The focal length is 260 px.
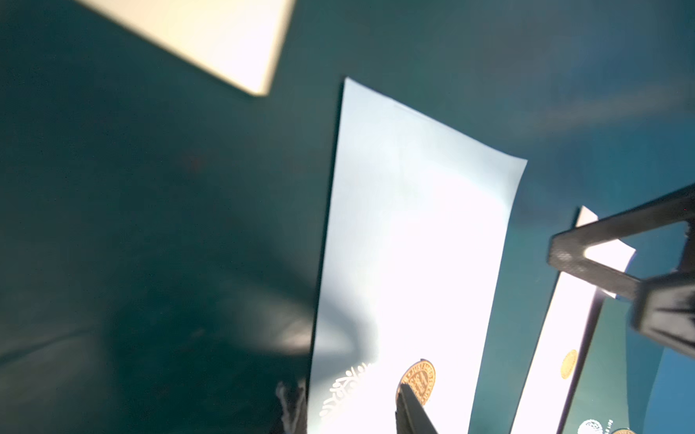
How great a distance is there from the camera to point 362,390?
0.340ft

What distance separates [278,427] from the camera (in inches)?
2.75

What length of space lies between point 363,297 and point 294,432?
0.045 m

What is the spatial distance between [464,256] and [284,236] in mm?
90

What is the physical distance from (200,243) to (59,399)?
0.044m

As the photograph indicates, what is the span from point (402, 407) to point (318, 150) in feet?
0.255

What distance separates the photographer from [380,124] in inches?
3.69

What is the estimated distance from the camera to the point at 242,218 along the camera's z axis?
0.075 meters

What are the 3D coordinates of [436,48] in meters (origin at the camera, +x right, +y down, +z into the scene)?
(0.033, -0.058, 0.102)

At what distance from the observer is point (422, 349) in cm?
11.9

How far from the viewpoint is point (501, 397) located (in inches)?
6.44

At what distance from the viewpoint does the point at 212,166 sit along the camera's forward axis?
0.070m

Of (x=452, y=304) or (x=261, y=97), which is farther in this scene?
(x=452, y=304)

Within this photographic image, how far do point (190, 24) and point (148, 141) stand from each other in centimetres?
2.7

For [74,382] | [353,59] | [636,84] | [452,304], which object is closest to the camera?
[74,382]

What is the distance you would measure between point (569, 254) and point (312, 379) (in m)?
0.125

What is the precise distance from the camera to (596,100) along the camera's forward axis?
173mm

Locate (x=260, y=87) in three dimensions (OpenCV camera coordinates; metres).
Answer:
(-0.023, -0.032, 0.074)

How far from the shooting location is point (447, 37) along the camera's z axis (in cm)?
10.4

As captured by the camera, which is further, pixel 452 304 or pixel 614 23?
pixel 614 23

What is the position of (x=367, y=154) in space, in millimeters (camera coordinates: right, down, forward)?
(7, -20, 92)

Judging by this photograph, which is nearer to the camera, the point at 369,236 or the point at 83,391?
the point at 83,391

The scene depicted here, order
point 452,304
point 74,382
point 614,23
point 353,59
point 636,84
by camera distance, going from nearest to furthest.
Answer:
1. point 74,382
2. point 353,59
3. point 452,304
4. point 614,23
5. point 636,84
